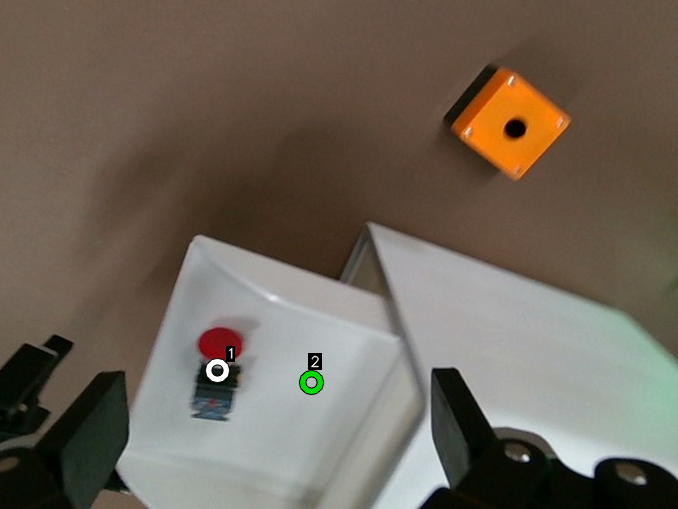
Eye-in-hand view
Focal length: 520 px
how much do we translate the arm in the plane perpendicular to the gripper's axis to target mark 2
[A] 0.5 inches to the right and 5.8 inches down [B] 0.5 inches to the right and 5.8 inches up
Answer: [A] 0.5 inches to the right and 5.8 inches down
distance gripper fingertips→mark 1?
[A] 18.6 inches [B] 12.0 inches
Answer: [B] 12.0 inches
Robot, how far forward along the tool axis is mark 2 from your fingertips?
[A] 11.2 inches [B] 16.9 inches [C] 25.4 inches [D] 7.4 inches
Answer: [A] 11.2 inches
